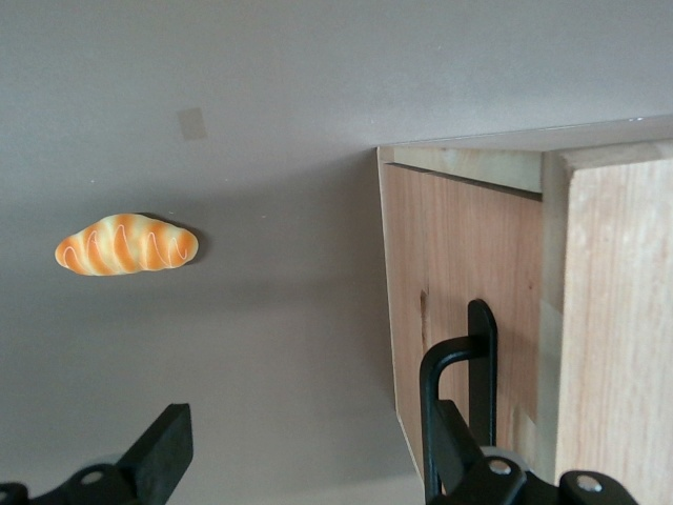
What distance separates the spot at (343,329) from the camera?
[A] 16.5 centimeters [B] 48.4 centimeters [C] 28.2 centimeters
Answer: [B] 48.4 centimeters
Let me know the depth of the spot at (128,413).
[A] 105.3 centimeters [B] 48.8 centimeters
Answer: [B] 48.8 centimeters
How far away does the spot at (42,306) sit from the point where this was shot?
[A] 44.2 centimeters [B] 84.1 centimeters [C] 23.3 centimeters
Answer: [A] 44.2 centimeters
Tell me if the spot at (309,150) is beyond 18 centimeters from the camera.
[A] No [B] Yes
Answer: [B] Yes
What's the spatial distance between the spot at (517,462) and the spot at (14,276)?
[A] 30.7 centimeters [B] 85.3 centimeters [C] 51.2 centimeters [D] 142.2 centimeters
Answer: [C] 51.2 centimeters
